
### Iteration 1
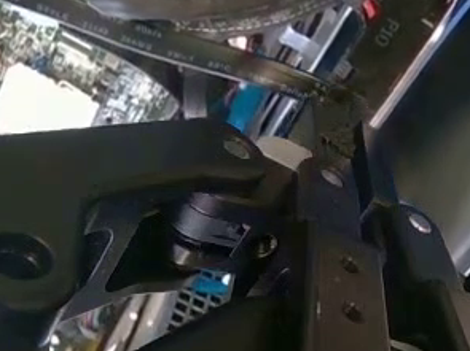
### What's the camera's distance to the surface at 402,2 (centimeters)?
Roughly 14.0 centimeters

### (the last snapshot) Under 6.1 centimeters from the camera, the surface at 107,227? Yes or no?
No


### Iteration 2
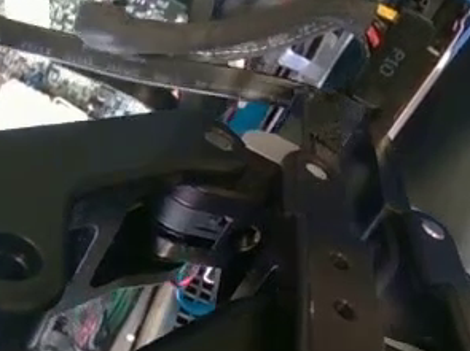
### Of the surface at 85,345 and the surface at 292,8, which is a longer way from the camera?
The surface at 85,345

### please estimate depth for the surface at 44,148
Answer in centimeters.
Roughly 9.0 centimeters

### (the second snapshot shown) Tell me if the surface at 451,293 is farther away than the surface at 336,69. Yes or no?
No

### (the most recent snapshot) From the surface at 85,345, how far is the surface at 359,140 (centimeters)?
Roughly 19.4 centimeters

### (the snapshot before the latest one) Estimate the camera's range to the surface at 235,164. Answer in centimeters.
Roughly 10.9 centimeters

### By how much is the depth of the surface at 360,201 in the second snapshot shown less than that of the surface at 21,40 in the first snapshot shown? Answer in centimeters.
18.3 centimeters

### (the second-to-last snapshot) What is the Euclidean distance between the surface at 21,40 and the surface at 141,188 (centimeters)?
Roughly 24.2 centimeters

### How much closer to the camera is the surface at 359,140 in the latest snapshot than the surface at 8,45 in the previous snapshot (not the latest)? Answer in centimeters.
17.2 centimeters

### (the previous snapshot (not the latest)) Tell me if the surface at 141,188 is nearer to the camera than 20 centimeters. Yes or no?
Yes

